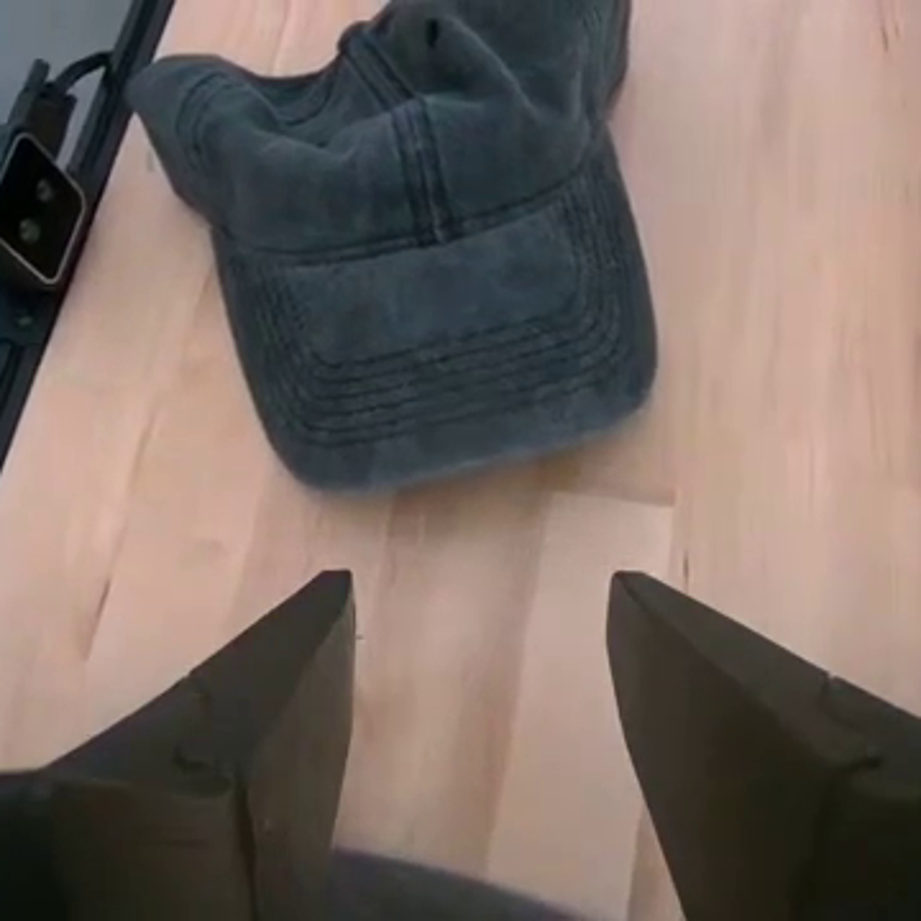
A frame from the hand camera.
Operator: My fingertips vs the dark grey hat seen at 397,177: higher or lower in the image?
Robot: Lower
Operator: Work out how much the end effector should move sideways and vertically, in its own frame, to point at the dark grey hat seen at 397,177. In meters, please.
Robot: Left: 0.016 m; up: 0.048 m
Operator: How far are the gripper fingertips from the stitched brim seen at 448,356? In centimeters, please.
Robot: 15.2 cm
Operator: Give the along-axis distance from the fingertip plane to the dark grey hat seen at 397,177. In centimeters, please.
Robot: 17.3 cm
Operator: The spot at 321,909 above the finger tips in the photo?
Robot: No
